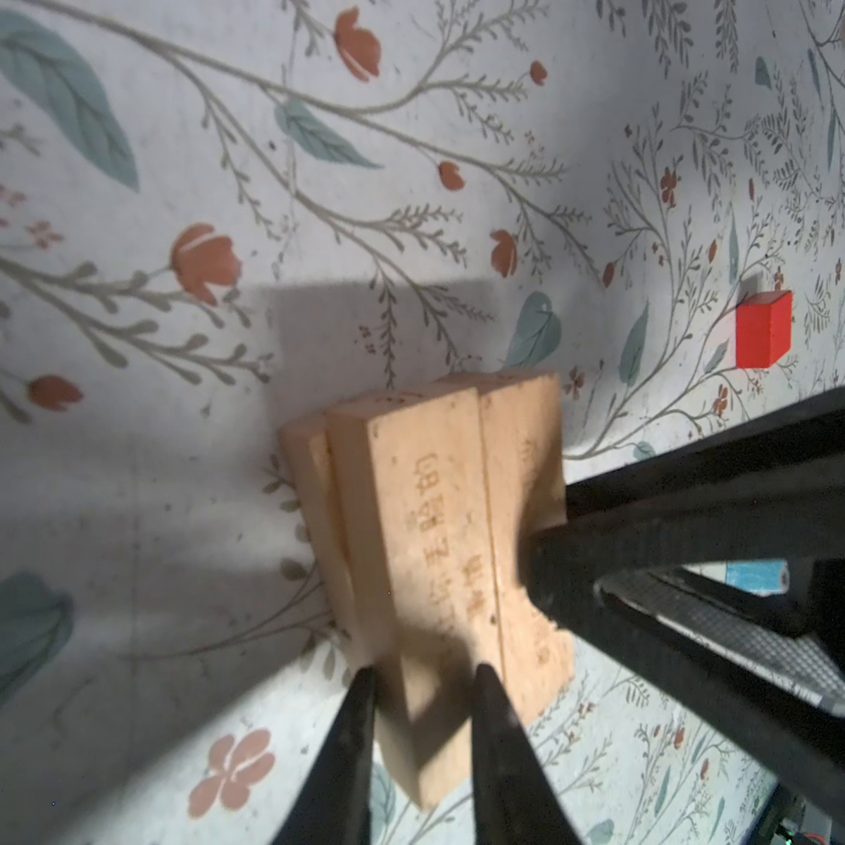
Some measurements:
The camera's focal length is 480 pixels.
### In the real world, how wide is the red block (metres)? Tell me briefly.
About 0.028 m.

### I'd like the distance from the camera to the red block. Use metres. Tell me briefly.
Roughly 0.227 m from the viewpoint.

